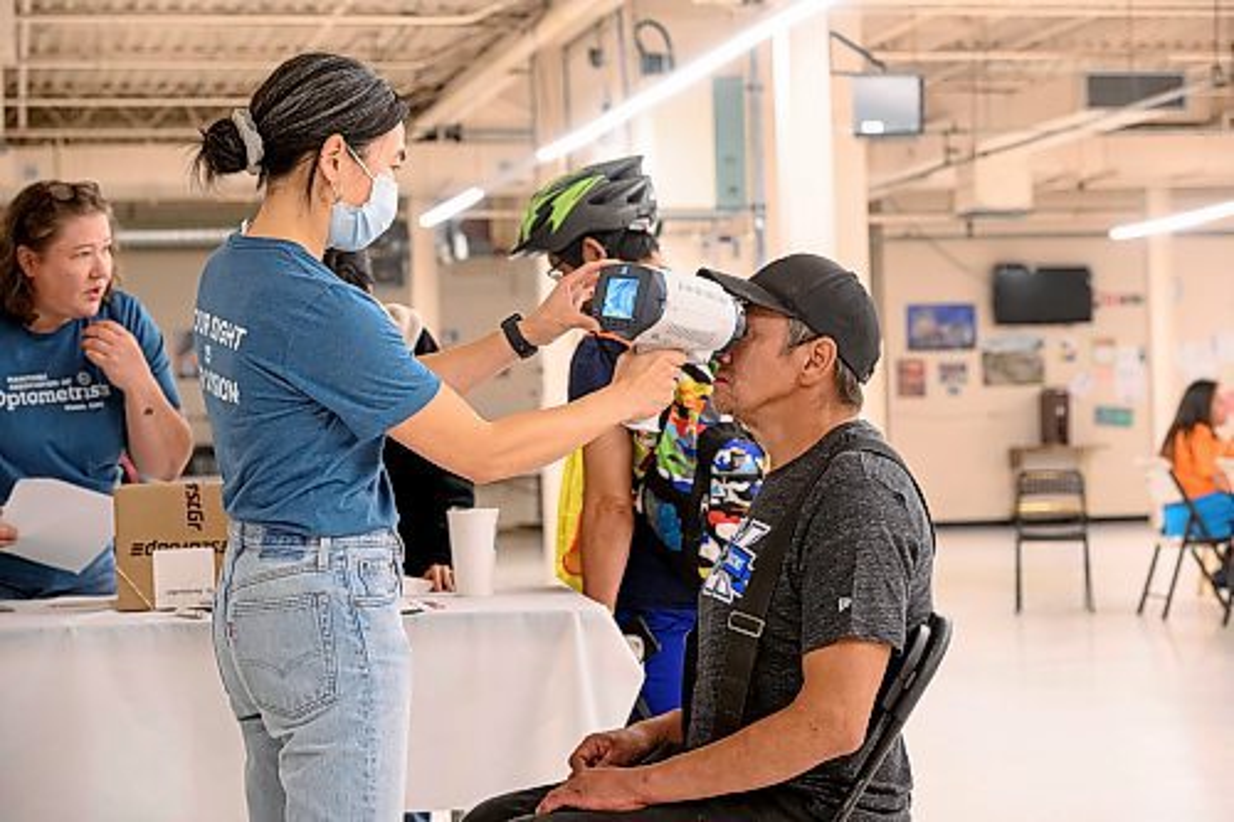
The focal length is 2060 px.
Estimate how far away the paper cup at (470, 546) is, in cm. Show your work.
Endpoints: (474, 507), (474, 596)
Real span ≈ 15.9 cm
Span in pixels = 596 - 507 = 89 px
Distance from the camera = focal length * real span / span in pixels = 2060 * 15.9 / 89 = 368.0 cm
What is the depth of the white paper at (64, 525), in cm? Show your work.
Endpoints: (0, 522), (114, 522)
Real span ≈ 20.5 cm
Span in pixels = 114 - 0 = 114 px
Distance from the camera = focal length * real span / span in pixels = 2060 * 20.5 / 114 = 370.4 cm
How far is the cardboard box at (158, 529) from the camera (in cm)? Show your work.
Endpoints: (148, 483), (148, 611)
Real span ≈ 21.6 cm
Span in pixels = 611 - 483 = 128 px
Distance from the camera = focal length * real span / span in pixels = 2060 * 21.6 / 128 = 347.6 cm
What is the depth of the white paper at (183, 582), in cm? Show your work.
Endpoints: (152, 578), (215, 578)
Real span ≈ 10.8 cm
Span in pixels = 215 - 152 = 63 px
Distance from the camera = focal length * real span / span in pixels = 2060 * 10.8 / 63 = 353.1 cm
